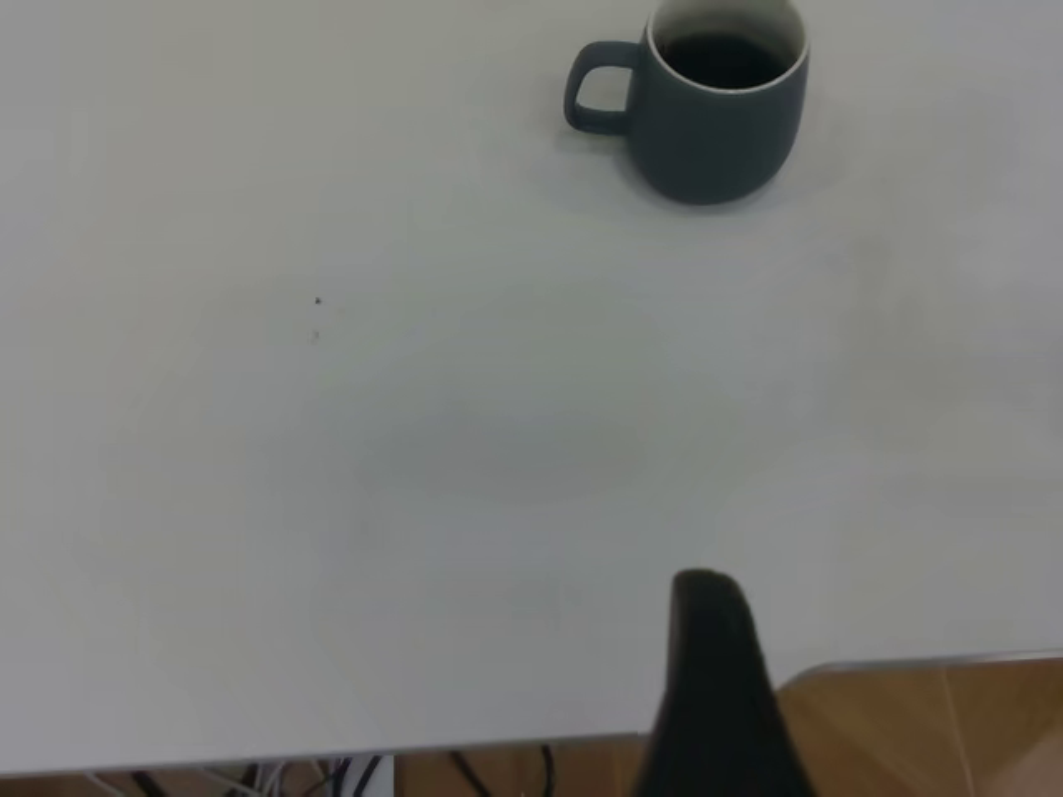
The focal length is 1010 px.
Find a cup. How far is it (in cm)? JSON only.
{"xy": [710, 120], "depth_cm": 52.7}
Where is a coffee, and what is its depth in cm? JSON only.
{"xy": [710, 58], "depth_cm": 57.9}
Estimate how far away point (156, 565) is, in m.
0.501
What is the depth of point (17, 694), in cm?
47.5
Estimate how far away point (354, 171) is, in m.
0.604
